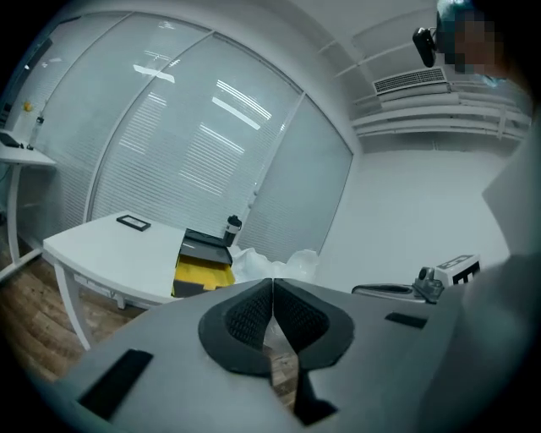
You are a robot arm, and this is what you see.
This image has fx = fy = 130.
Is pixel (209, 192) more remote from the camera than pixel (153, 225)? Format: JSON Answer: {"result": true}
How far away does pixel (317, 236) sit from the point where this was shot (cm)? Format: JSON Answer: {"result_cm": 137.7}
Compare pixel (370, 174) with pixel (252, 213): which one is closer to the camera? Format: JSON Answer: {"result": "pixel (252, 213)"}
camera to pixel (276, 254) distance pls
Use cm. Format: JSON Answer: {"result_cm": 113.3}
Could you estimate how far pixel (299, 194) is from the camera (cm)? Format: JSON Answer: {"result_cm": 114.4}
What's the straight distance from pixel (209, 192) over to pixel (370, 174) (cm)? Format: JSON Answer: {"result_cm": 185.2}
